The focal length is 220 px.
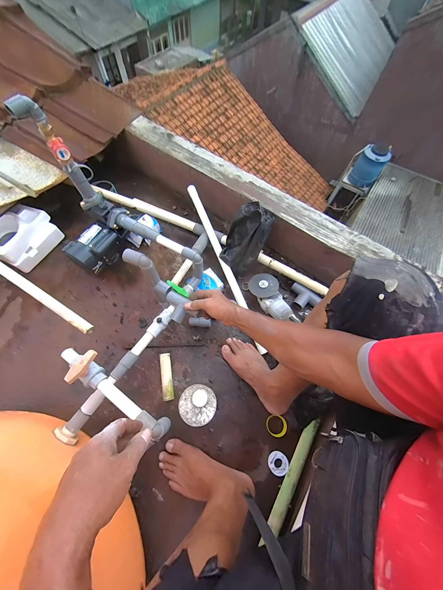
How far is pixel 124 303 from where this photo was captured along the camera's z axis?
784 millimetres

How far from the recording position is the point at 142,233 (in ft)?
2.293

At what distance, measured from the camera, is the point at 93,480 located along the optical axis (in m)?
0.228

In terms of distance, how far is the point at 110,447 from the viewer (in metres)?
0.267

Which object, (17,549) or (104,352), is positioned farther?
(104,352)

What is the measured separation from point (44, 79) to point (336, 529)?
1.576 metres

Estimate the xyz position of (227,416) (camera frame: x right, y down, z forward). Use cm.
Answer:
(1.8, 36.3, 65.3)

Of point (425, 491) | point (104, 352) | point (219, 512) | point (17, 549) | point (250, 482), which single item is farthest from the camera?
point (104, 352)

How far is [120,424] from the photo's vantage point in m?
0.313

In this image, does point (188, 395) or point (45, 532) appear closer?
point (45, 532)

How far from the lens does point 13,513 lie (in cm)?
30.3

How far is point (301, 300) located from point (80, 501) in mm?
710

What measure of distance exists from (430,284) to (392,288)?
0.054 m

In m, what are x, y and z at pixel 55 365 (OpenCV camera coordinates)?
(-0.520, 0.221, 0.685)

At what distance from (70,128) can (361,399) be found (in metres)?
1.284

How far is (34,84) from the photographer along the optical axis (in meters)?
0.875

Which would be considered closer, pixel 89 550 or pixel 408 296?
pixel 89 550

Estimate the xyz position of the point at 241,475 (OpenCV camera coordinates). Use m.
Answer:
(0.053, 0.470, 0.568)

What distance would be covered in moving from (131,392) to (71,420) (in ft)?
0.530

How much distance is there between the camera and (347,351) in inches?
13.96

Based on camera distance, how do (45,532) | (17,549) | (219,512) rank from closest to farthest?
1. (45,532)
2. (17,549)
3. (219,512)

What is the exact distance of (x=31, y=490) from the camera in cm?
34.6

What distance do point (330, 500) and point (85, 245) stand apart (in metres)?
0.848
